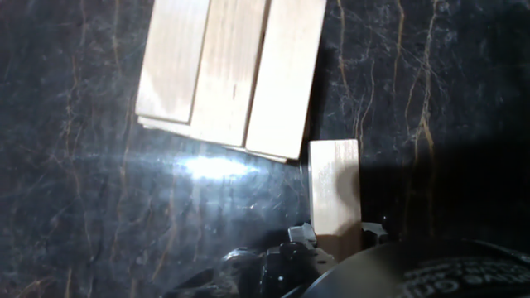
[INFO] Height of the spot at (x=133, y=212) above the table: 0 cm.
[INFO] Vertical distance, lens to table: 24 cm.
